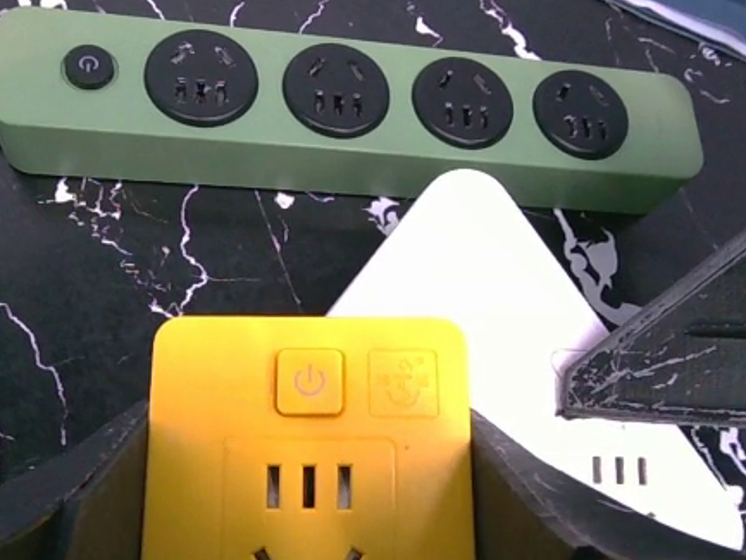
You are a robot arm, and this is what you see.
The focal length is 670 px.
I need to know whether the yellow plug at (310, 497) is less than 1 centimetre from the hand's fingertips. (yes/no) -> No.
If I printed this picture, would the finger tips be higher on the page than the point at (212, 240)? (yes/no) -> No.
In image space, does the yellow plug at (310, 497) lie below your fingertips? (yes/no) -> Yes.
